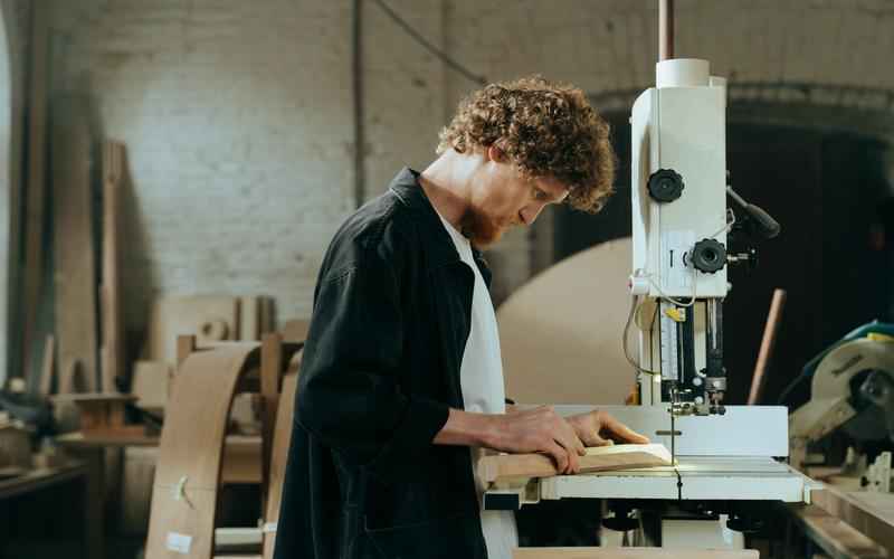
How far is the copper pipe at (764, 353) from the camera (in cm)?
362.1
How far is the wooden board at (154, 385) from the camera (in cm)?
556.2
